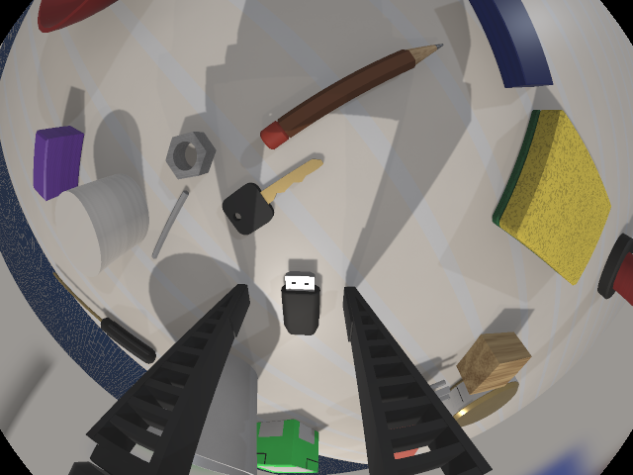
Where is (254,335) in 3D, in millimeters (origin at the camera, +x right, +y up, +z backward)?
(-40, -63, -136)

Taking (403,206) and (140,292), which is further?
(140,292)

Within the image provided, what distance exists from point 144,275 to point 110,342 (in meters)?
2.223

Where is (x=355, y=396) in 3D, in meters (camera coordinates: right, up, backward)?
(0.034, -0.139, -0.166)

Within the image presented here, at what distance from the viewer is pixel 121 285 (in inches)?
4.96

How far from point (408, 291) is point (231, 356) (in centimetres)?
12.8

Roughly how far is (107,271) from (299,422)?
0.232m

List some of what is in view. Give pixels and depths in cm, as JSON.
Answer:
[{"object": "pencil", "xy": [342, 93], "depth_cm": 7.4}, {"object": "nut", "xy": [179, 154], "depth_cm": 8.7}, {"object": "plug", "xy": [301, 303], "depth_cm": 11.1}, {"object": "cup", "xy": [230, 423], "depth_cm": 9.5}, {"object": "key", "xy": [260, 201], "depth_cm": 9.7}, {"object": "block", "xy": [493, 361], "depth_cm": 11.4}]

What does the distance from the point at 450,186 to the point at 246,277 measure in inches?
4.45

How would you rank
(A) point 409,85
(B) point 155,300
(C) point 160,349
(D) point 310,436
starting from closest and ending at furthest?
(A) point 409,85 → (B) point 155,300 → (C) point 160,349 → (D) point 310,436

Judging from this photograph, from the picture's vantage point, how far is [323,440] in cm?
22.5

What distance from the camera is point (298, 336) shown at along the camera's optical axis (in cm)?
13.4

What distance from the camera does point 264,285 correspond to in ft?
0.391

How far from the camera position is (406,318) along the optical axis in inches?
5.01

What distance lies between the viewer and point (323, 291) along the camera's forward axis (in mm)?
120

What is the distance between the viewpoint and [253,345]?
0.140 m

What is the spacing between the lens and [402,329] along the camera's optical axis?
0.131 meters

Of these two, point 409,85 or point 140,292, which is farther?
point 140,292
